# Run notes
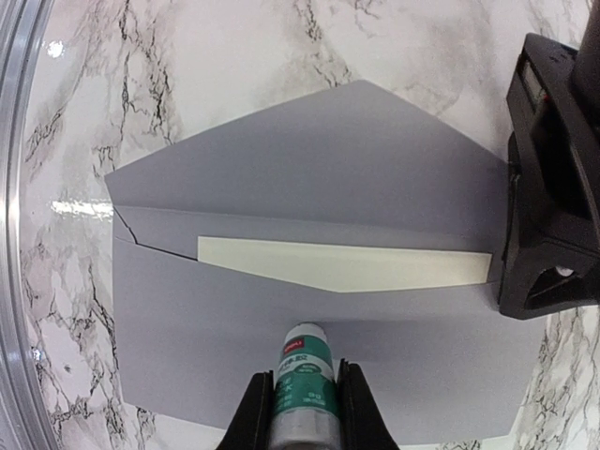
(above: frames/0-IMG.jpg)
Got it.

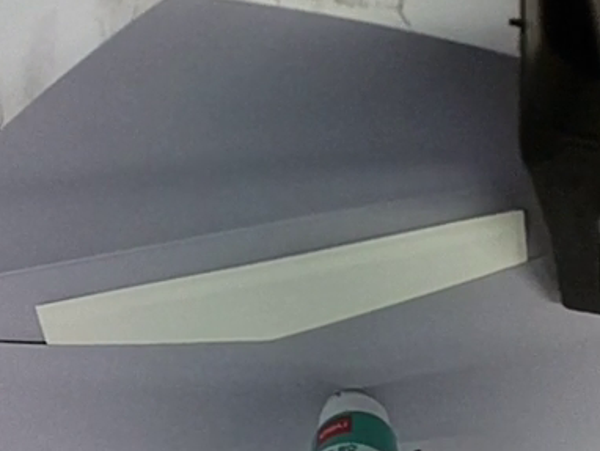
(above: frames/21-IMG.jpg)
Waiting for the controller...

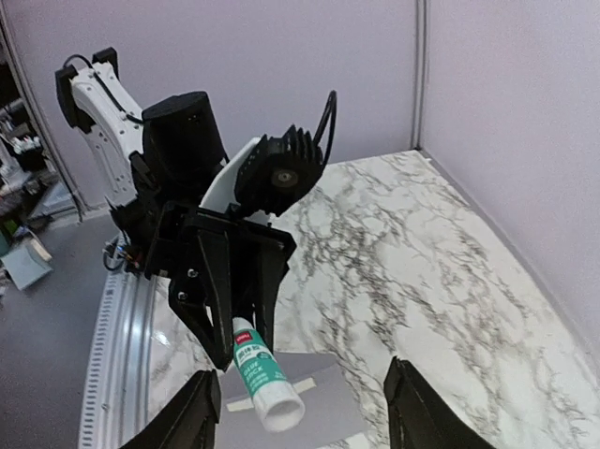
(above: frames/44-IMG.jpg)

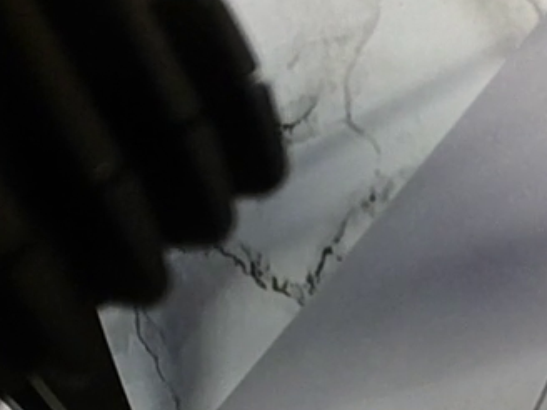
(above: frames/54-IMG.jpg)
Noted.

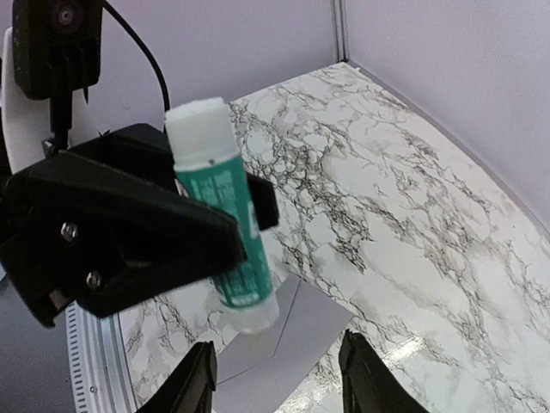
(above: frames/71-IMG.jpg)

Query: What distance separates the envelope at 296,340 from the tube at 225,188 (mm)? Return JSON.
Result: {"result_mm": 344}
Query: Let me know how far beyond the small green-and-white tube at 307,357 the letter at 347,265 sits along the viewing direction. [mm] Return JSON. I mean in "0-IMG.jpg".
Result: {"result_mm": 37}
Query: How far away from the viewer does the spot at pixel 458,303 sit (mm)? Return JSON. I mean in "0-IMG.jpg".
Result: {"result_mm": 128}
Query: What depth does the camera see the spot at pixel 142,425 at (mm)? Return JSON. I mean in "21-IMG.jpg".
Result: {"result_mm": 139}
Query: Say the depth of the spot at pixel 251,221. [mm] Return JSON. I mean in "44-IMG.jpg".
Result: {"result_mm": 231}
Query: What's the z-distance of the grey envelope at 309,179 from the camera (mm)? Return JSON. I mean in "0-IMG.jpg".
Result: {"result_mm": 131}
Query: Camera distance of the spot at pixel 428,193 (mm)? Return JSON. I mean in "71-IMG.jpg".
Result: {"result_mm": 461}
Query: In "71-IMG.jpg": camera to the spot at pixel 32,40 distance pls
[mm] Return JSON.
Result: {"result_mm": 72}
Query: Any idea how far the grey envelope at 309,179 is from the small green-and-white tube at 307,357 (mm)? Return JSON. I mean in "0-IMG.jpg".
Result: {"result_mm": 69}
